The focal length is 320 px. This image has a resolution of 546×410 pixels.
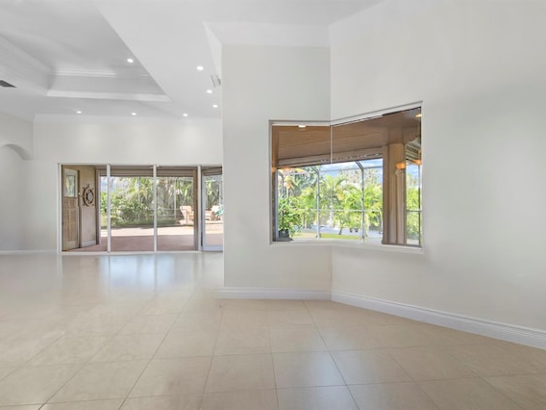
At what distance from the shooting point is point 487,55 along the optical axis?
10.3 feet

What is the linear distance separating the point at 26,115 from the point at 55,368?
790 centimetres

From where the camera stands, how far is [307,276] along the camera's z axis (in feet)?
14.5

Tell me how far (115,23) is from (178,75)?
1722 mm

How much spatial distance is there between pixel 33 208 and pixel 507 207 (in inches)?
404

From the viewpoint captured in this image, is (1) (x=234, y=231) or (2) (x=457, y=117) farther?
(1) (x=234, y=231)

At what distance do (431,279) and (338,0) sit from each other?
340cm

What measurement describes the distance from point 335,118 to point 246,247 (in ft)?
7.05

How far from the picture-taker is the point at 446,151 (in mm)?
3412

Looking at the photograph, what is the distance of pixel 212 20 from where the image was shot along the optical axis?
425cm

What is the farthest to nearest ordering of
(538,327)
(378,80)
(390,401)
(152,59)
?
(152,59) → (378,80) → (538,327) → (390,401)

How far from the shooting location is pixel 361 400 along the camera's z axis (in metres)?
2.13

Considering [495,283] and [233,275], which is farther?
[233,275]

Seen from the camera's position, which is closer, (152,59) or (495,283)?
(495,283)

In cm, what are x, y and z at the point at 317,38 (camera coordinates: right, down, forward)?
(61, -225, 435)

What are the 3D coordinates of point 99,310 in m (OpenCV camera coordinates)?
(-2.18, 1.33, 4.10)

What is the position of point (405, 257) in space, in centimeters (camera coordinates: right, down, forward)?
(154, 61, 370)

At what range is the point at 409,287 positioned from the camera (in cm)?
366

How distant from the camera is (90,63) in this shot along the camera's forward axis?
261 inches

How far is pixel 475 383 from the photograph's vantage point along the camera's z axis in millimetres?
2310

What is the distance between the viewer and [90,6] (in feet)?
15.1

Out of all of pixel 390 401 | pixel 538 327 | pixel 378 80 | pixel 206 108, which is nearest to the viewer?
pixel 390 401

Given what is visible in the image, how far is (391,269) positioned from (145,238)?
7.27 m
